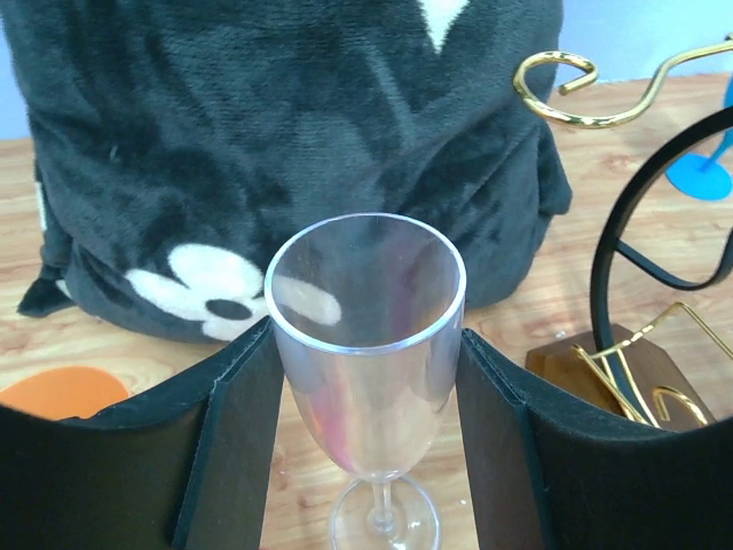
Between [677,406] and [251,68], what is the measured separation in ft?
1.26

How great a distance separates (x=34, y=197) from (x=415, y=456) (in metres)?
0.52

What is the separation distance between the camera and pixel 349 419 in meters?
0.12

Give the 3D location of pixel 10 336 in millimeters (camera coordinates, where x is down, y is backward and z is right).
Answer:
(50, -387, -318)

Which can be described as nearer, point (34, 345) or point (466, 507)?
point (466, 507)

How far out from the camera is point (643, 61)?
0.60 meters

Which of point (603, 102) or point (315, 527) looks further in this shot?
point (603, 102)

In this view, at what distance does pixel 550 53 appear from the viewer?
183 millimetres

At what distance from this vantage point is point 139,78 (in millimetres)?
185

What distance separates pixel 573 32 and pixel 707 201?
25.6 cm

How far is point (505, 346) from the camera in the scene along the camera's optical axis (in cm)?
39.2

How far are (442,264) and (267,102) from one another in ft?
0.36

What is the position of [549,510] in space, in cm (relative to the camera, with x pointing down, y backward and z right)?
(3.5, -6.8, 2.7)

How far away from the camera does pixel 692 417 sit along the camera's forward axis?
1.135 feet

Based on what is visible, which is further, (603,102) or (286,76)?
(603,102)

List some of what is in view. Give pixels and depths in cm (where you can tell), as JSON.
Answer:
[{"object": "dark plush", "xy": [286, 149], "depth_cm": 20.2}, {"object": "glass", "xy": [367, 287]}, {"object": "table", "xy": [550, 298], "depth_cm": 42.0}, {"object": "rack", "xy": [561, 367], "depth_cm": 36.5}]

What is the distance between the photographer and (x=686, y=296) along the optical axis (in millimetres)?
425

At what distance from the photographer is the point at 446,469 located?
0.34 meters
